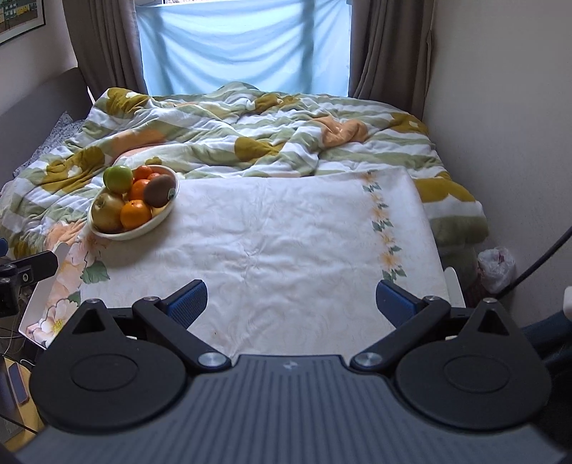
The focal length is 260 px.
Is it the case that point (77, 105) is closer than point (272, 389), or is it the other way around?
point (272, 389)

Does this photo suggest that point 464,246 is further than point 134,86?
No

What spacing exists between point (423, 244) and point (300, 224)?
0.196 m

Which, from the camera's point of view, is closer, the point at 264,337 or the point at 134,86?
the point at 264,337

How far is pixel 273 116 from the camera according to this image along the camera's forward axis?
1.087 metres

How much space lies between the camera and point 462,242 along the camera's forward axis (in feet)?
1.823

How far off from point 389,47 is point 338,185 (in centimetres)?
111.9

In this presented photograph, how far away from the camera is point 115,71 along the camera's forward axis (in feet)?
3.746

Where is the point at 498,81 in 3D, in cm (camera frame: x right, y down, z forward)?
(71.0, -46.9, 59.9)

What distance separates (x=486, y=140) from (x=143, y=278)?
1.073 m

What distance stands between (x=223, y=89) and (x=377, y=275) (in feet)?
4.138

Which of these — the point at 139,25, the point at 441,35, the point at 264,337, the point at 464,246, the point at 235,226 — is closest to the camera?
the point at 264,337

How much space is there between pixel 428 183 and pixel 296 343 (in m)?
0.554

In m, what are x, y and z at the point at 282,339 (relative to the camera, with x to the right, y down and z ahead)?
(-0.007, 0.141, 0.289)

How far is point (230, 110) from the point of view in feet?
3.565

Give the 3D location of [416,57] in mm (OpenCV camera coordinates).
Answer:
(679, -860, 1106)

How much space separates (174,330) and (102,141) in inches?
44.17

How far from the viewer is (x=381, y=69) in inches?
47.12

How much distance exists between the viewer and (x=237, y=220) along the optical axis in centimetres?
42.4

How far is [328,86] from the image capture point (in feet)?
4.792

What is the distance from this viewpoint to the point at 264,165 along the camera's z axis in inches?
28.82

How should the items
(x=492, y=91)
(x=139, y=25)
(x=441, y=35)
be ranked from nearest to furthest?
(x=492, y=91) < (x=441, y=35) < (x=139, y=25)

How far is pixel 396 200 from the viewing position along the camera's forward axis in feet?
1.475
